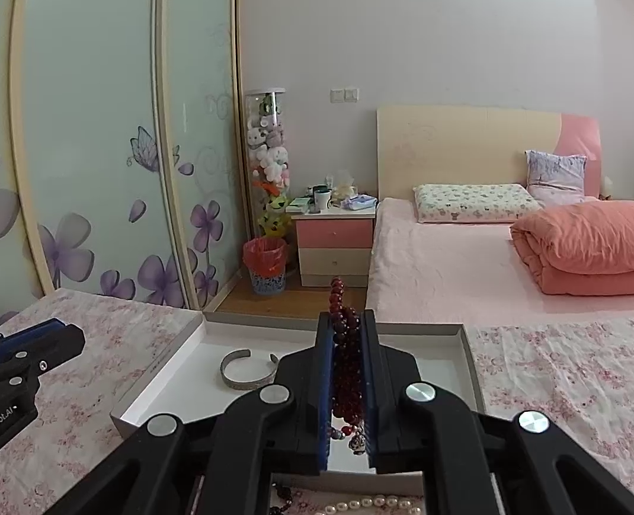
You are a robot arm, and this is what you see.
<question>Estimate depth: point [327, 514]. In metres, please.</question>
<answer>That's 0.226 metres.</answer>
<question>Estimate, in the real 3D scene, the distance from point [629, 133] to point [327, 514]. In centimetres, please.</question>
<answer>~283.5 centimetres</answer>
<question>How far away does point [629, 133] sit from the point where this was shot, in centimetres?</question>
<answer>It's 174.1 centimetres away.</answer>
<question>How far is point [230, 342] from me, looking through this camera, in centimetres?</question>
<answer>45.1 centimetres from the camera.</answer>
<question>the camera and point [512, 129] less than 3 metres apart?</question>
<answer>yep</answer>
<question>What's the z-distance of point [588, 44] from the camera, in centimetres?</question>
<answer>I'd estimate 160.4 centimetres.</answer>
